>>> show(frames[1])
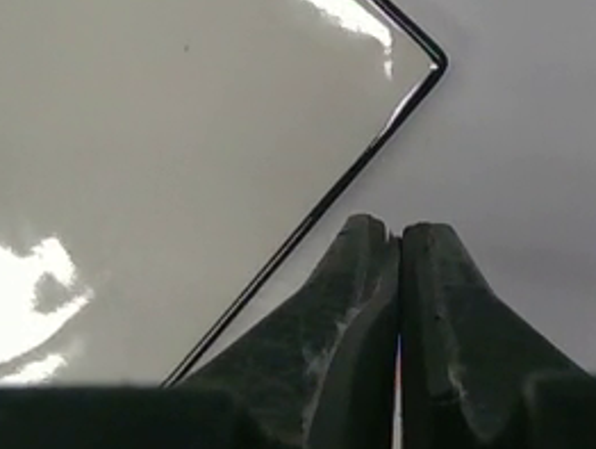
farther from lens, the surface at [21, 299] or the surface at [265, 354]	surface at [21, 299]
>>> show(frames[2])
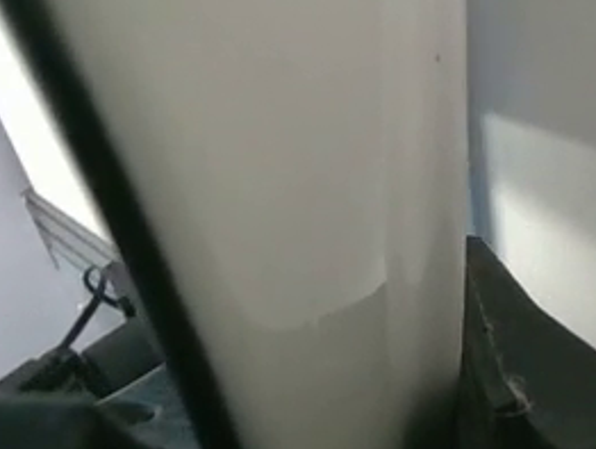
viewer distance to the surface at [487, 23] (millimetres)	242
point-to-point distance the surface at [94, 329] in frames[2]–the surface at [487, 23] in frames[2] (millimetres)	566
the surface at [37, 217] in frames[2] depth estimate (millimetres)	907
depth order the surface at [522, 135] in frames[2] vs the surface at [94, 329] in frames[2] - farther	surface at [94, 329] in frames[2]
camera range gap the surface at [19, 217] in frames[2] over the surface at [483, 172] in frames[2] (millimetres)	630
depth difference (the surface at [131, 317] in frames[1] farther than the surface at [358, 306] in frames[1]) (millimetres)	166
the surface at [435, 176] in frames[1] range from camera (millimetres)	261
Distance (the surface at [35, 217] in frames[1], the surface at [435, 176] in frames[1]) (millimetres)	115
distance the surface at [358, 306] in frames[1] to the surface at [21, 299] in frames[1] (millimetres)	186
